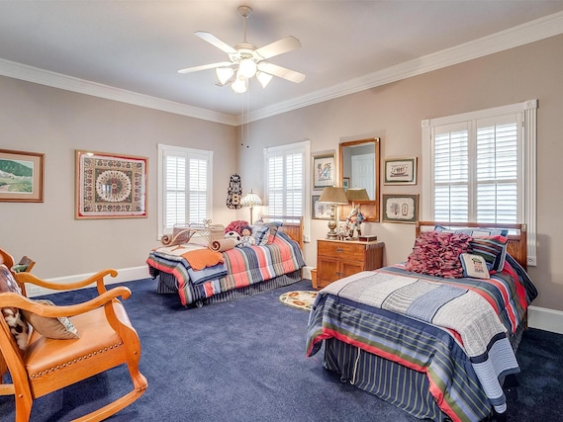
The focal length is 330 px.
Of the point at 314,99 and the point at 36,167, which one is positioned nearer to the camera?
the point at 36,167

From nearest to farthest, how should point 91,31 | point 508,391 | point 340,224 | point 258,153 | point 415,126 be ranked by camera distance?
point 508,391
point 91,31
point 415,126
point 340,224
point 258,153

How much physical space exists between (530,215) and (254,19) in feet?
10.7

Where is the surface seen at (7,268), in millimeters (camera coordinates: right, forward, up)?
(-1735, 2051, -363)

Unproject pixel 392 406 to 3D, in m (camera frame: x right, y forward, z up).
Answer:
(0.67, 1.98, -1.18)

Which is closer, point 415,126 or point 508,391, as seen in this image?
point 508,391

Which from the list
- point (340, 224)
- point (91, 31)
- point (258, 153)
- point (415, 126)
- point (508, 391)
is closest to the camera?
point (508, 391)

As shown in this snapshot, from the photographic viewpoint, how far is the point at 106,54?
3.73 metres

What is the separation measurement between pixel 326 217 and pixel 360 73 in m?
2.07

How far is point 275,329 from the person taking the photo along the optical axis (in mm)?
3163

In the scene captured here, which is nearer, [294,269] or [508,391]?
[508,391]

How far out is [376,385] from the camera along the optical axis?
2.10 m

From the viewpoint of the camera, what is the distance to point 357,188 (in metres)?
4.58

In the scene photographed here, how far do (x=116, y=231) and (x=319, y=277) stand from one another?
313 centimetres

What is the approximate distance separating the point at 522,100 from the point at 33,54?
17.5 ft

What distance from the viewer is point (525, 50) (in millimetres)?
3273

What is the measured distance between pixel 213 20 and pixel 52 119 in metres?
2.82

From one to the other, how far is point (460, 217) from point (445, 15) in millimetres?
2035

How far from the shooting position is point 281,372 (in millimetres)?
2365

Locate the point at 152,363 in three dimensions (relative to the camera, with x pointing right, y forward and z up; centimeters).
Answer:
(-99, 249, -117)

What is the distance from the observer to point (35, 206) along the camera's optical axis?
4.22m

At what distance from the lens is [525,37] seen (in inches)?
127

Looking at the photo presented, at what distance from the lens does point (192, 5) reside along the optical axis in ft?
9.18
